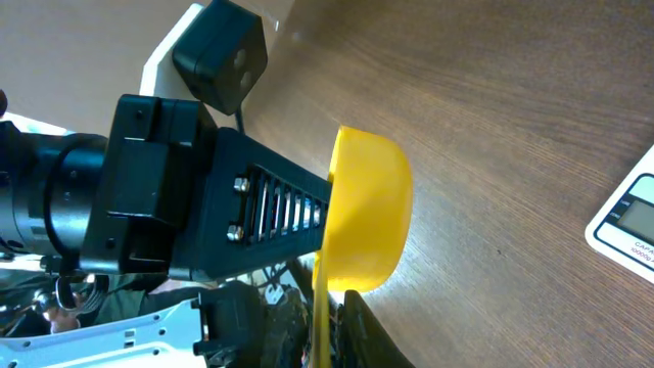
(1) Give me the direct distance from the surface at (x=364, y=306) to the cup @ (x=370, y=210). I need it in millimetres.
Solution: The distance is about 43 mm.
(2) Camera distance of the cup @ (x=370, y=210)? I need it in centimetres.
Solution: Roughly 11.7 cm from the viewpoint.
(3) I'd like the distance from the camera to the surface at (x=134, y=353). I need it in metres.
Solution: Depth: 0.310 m.
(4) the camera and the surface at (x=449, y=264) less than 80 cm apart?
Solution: yes
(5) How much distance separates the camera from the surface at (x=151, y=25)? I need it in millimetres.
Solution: Maybe 678 mm.
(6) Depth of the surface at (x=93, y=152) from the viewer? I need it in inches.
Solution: Depth: 5.5 in.
